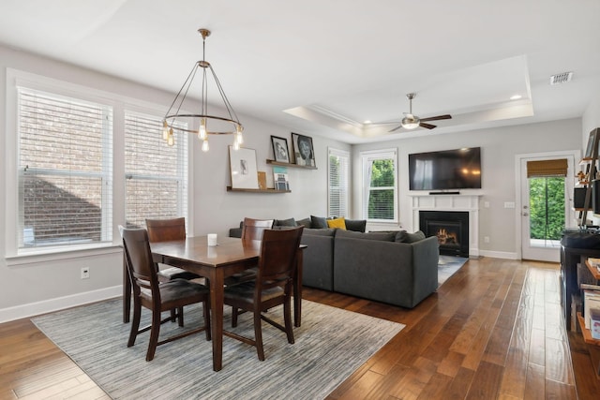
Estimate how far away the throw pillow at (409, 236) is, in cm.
352.1
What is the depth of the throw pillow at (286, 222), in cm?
497.7
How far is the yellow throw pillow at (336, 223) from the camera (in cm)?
596.5
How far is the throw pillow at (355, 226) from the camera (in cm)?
610.5
